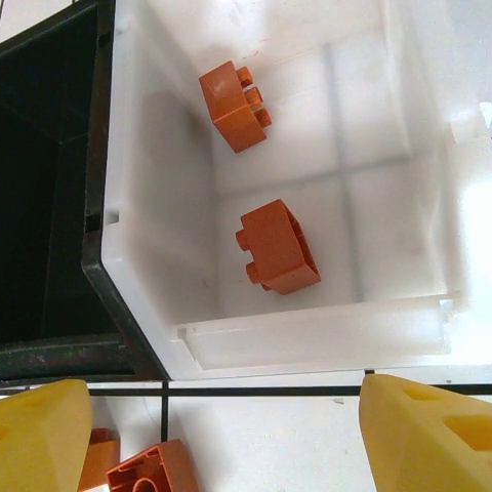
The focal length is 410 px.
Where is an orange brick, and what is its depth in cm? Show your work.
Pixel: (158, 473)
Edges: (116, 465), (194, 465)
Size in the image = 194 − 116 = 78 px
Physical size ≈ 3.5 cm
Distance = focal length × physical size ÷ size in the image = 410 × 3.5 ÷ 78 = 18.4 cm
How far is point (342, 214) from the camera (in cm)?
18.9
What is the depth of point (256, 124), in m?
0.20
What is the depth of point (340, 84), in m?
0.21
